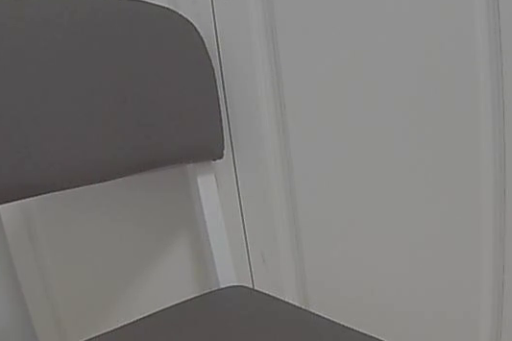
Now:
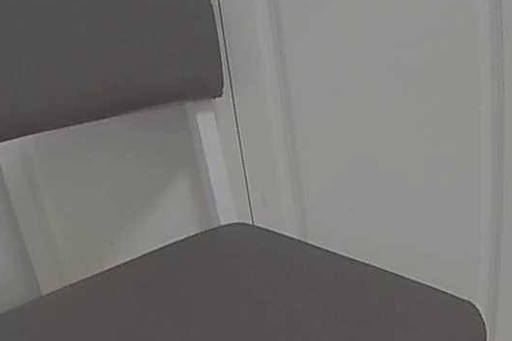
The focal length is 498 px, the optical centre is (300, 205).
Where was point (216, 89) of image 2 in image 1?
[217, 152]
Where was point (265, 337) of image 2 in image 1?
out of view
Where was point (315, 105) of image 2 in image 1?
[316, 167]
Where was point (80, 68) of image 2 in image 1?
[80, 132]
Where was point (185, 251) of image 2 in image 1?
[184, 315]
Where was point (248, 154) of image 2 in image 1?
[248, 215]
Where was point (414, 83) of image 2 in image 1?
[415, 145]
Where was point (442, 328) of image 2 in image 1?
out of view
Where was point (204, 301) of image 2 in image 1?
out of view
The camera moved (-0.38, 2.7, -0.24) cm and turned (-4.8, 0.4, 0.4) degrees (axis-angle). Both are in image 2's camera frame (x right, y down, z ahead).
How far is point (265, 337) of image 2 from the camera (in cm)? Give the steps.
In image 1: out of view, so can't triangulate
Depth by eye ≈ 38.3 cm
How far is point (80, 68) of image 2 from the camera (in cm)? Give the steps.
In image 1: (80, 132)
Lens distortion: too large to triangulate
Depth by eye ≈ 48.9 cm
